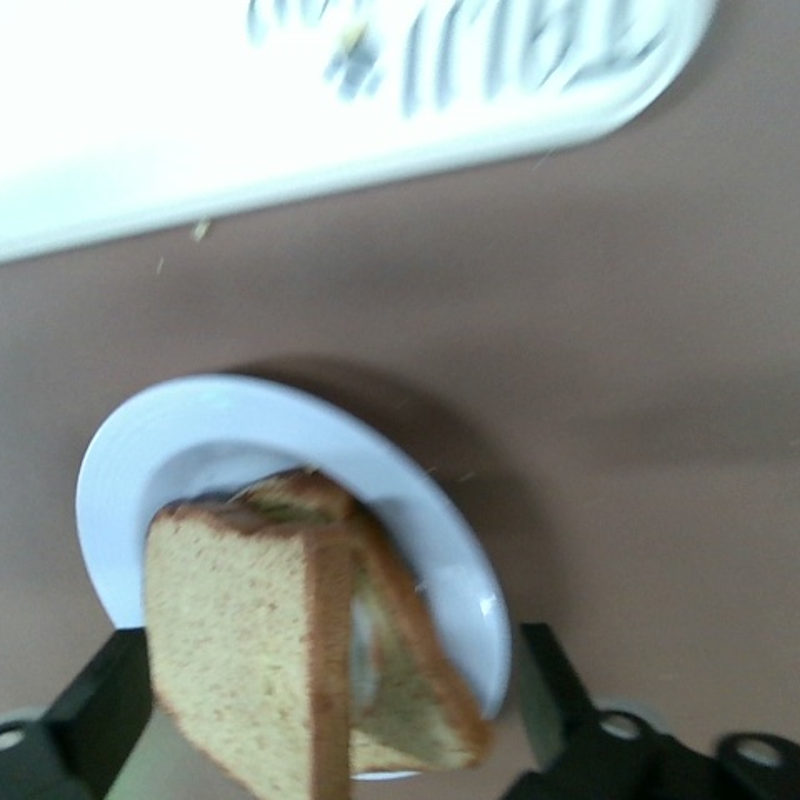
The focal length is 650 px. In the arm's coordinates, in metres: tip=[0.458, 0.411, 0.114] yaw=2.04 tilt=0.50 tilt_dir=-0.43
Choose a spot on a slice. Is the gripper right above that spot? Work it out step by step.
Slice: pixel (234, 649)
Where the gripper would land: (463, 440)
Offset right in the image ≈ -0.070 m
Offset up in the image ≈ -0.073 m
Image right, in the arm's axes = (cos(yaw), sin(yaw)) = (cos(2.04), sin(2.04)) = (-0.452, 0.892)
Image up, in the arm's axes = (-sin(yaw), cos(yaw)) = (-0.892, -0.452)
Move = offset right × image right + offset up × image up = -0.070 × (-0.452, 0.892) + (-0.073) × (-0.892, -0.452) = (0.097, -0.029) m
Goal = tip + move = (0.458, 0.411) + (0.097, -0.029) = (0.555, 0.382) m
Length of the move = √(0.097² + (-0.029)²) = 0.101 m
Lined up (within 0.02 m)? 0.101 ≥ 0.02, so no
